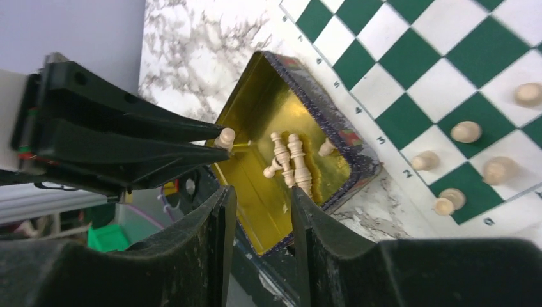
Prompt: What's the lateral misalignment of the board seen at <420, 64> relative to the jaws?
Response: Right by 12.8 centimeters

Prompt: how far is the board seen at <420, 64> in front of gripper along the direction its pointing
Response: 12.2 centimeters

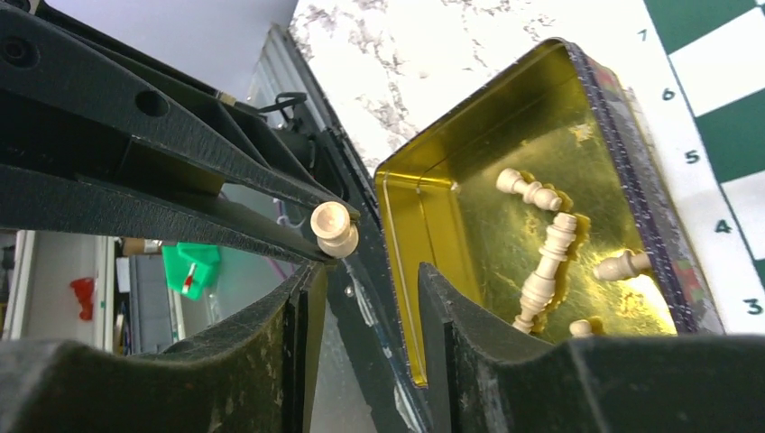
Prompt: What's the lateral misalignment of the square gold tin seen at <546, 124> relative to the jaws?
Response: Right by 11.0 centimeters

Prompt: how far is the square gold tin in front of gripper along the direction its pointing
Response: 12.8 centimeters

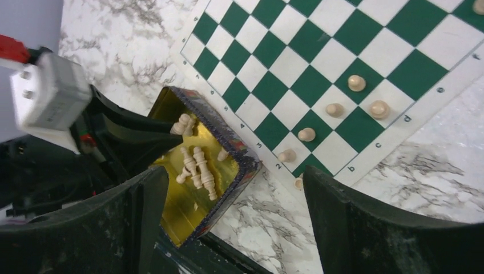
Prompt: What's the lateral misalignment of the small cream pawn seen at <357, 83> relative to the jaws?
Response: Right by 12.5 centimeters

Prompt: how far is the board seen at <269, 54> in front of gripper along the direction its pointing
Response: 20.6 centimeters

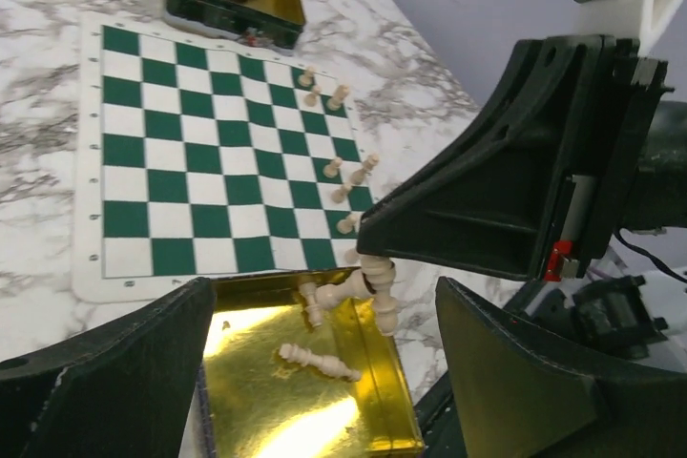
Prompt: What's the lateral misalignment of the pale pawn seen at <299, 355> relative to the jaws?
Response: Left by 3.1 centimeters

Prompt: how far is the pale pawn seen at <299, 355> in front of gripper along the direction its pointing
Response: 7.1 centimeters

